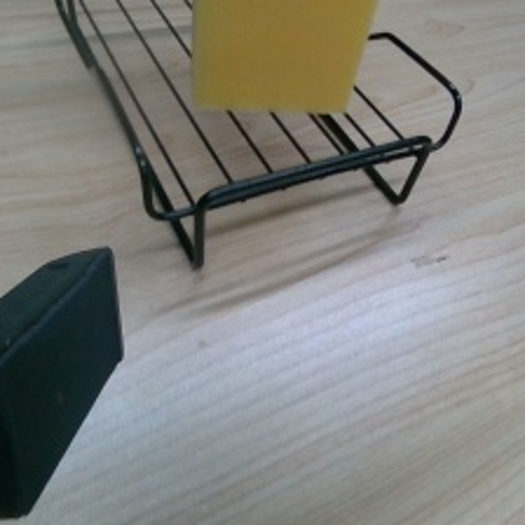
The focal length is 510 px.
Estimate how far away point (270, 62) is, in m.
0.21
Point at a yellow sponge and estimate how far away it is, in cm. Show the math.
Location: (280, 12)
Opposite edges: (193, 37), (364, 37)
Apparent span = 364 - 193 = 171 px
True span ≈ 6.7 cm
Distance = focal length × true span / apparent span = 510 × 6.7 / 171 = 20.0 cm
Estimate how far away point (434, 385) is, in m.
0.20
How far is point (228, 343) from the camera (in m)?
0.19
